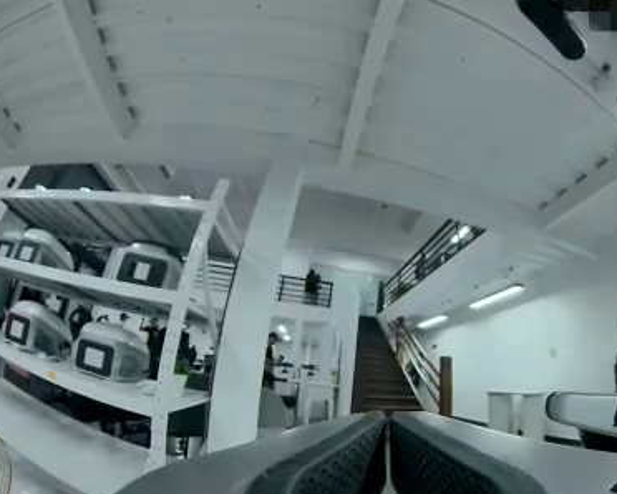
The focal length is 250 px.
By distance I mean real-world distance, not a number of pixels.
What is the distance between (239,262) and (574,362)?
3.810 meters

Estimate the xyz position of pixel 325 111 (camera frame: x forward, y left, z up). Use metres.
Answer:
(1.741, -0.086, 0.960)

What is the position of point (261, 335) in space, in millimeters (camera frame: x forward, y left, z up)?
(1398, 283, -492)

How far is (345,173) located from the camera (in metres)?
1.934

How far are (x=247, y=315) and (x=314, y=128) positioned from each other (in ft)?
4.603

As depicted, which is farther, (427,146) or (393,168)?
(393,168)

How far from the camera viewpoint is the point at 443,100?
1.393m

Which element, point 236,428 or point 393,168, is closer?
point 236,428

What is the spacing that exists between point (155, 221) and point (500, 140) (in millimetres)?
2262

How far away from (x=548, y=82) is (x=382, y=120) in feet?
3.667

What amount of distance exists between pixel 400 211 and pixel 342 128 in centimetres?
480.0

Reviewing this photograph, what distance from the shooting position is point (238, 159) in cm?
199.6

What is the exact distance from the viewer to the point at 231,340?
131.6cm

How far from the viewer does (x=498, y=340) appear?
3216 millimetres

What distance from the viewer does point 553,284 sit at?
2.397 m

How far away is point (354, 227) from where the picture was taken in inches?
274.47

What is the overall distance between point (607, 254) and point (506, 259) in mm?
1313

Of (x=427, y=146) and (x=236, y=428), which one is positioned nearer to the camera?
(x=236, y=428)

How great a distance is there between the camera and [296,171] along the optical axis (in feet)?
6.168

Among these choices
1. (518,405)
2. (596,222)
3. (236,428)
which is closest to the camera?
(236,428)

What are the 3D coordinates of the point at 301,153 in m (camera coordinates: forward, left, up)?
(1.957, 0.074, 0.717)

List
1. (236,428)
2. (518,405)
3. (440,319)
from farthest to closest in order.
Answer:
(440,319)
(518,405)
(236,428)

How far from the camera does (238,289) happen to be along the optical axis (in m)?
1.434
